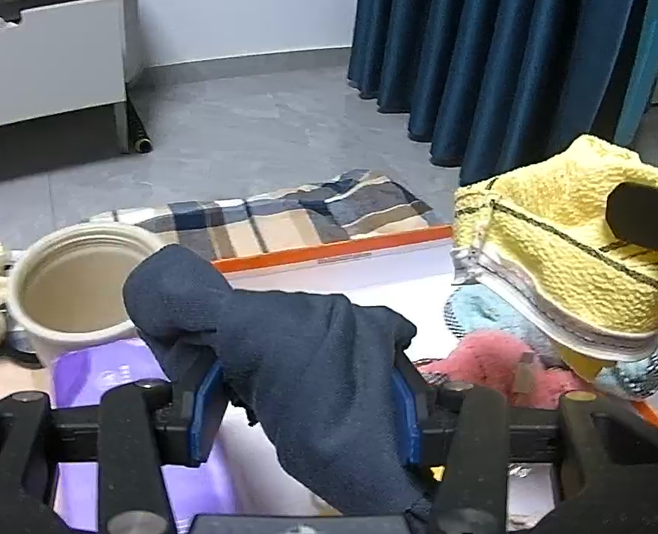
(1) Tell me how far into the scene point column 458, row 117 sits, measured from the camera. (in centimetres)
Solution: 128.4
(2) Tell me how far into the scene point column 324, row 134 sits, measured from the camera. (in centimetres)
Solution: 145.8
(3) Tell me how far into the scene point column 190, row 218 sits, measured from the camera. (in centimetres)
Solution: 46.4
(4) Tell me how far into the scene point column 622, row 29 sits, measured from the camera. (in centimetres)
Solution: 79.1
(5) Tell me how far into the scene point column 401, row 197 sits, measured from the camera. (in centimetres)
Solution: 48.9
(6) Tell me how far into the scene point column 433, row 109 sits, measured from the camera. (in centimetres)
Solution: 140.2
